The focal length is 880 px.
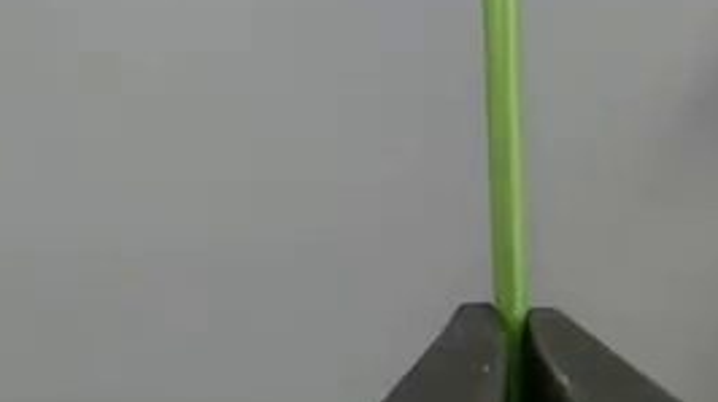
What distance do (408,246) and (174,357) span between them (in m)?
0.049

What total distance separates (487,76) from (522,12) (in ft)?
0.056

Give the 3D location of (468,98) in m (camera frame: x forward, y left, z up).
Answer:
(0.180, -0.023, 0.021)

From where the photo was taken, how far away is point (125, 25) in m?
0.173

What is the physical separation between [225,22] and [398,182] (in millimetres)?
47

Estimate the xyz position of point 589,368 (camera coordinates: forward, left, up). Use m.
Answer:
(0.085, -0.023, -0.017)

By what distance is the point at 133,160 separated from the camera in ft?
0.556

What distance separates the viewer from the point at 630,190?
0.595 feet

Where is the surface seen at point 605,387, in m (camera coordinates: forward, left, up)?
(0.080, -0.023, -0.017)

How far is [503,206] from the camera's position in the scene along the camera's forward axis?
0.579 feet

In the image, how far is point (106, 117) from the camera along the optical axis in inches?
6.70

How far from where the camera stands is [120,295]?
0.165 metres

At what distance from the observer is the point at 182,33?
0.573 ft

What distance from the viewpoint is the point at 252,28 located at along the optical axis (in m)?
0.177

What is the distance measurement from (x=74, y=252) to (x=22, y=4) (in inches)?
1.92

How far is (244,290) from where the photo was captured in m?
0.168

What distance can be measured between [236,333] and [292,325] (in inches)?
0.42
